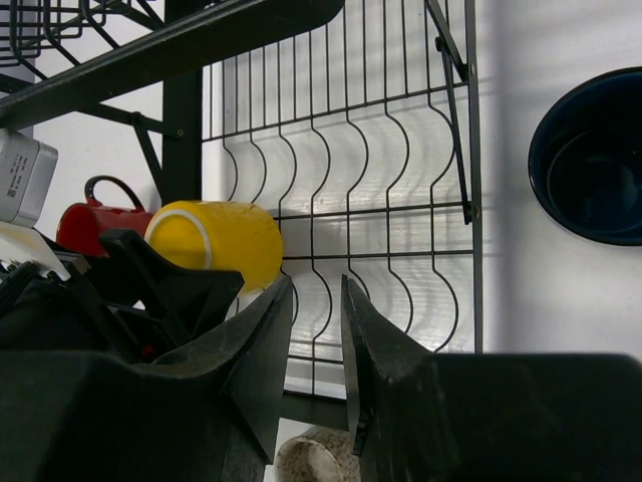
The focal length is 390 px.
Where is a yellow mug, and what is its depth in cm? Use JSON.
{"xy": [197, 235], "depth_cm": 29.7}
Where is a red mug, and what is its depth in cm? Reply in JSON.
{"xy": [83, 221], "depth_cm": 45.3}
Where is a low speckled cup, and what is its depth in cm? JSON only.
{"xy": [317, 456], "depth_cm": 36.3}
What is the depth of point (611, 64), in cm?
26.5
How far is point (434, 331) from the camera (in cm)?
32.0
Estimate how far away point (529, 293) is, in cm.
28.7
